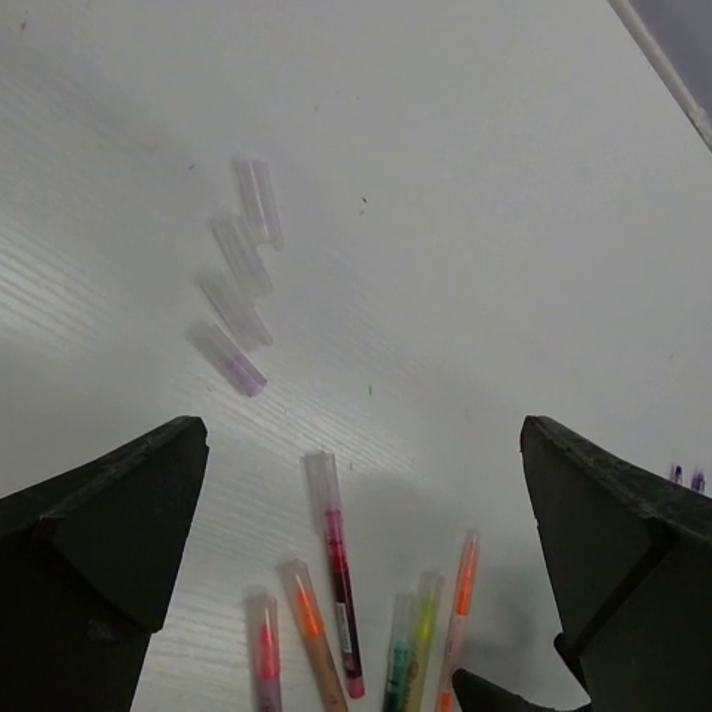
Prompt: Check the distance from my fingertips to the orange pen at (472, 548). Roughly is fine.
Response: Approx. 10 inches

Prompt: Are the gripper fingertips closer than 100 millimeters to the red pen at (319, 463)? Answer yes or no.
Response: No

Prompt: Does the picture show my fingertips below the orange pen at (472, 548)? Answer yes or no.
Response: No

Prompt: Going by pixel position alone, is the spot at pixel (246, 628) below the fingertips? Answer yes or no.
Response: Yes

